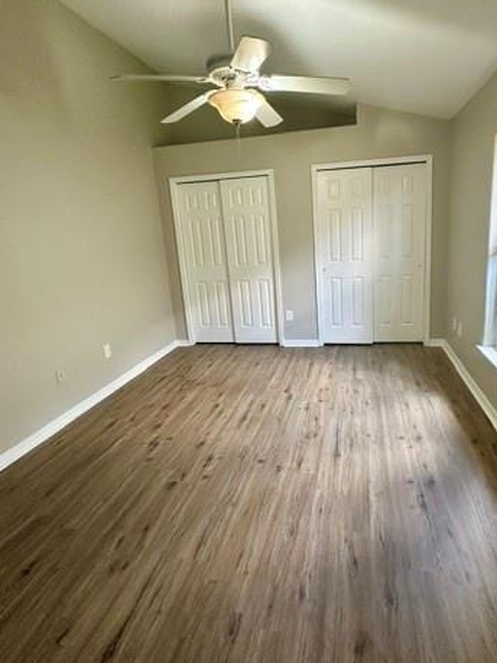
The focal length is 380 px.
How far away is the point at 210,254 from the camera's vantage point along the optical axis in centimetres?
435

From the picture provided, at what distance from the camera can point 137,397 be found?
11.3ft

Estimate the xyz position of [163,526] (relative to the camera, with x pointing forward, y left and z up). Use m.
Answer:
(1.96, 0.39, -0.94)

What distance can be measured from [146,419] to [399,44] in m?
3.09

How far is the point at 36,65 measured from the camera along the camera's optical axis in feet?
9.05

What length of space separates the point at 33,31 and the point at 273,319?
3.17m

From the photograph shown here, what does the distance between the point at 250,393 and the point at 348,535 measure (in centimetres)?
165

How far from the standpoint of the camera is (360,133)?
3563 mm

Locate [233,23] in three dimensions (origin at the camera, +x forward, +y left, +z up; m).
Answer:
(2.53, 0.09, 2.17)

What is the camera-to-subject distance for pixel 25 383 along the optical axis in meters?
2.79

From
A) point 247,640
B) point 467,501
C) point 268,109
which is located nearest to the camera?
point 247,640

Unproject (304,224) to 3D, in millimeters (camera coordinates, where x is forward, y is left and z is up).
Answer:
(3956, -623, 1169)

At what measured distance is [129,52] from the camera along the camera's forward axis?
363 centimetres

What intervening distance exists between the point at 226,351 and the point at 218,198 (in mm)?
1719

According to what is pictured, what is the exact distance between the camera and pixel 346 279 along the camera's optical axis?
401 cm

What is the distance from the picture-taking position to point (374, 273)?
12.8ft

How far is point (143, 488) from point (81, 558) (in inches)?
17.9

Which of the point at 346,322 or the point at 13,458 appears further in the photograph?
the point at 346,322

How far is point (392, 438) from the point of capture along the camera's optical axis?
2.40 metres

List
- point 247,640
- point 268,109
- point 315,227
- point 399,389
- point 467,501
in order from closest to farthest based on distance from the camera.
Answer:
1. point 247,640
2. point 467,501
3. point 268,109
4. point 399,389
5. point 315,227

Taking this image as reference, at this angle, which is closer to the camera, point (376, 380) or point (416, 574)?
point (416, 574)

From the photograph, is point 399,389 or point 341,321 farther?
point 341,321

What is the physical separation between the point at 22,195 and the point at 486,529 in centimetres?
336
